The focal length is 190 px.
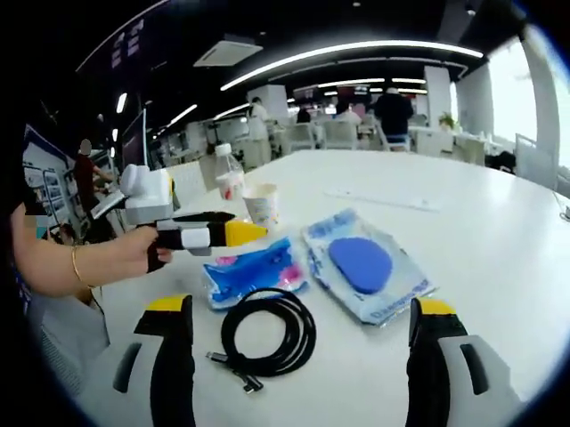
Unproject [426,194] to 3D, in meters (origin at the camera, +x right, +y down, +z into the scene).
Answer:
(0.333, -0.057, 0.400)

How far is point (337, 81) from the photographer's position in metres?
4.516

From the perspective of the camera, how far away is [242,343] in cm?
16.8

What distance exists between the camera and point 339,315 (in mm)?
188

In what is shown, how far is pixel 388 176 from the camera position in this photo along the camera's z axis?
1.759 feet

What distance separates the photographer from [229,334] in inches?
6.82

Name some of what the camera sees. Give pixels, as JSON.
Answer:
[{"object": "cable", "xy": [267, 334]}]

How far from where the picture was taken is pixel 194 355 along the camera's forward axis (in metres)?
0.150

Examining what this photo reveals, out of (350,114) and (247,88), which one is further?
(247,88)

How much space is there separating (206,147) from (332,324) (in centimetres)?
598.3

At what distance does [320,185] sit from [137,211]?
46.6cm

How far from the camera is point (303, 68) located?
4.245 metres

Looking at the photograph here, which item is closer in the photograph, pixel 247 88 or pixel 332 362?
pixel 332 362

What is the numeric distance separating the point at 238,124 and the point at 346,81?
357.1cm

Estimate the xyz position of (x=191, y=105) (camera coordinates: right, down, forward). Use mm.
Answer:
(-3173, -3351, 4291)

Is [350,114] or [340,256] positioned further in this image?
[350,114]

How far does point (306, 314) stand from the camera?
189 millimetres

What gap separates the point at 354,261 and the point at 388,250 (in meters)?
0.055
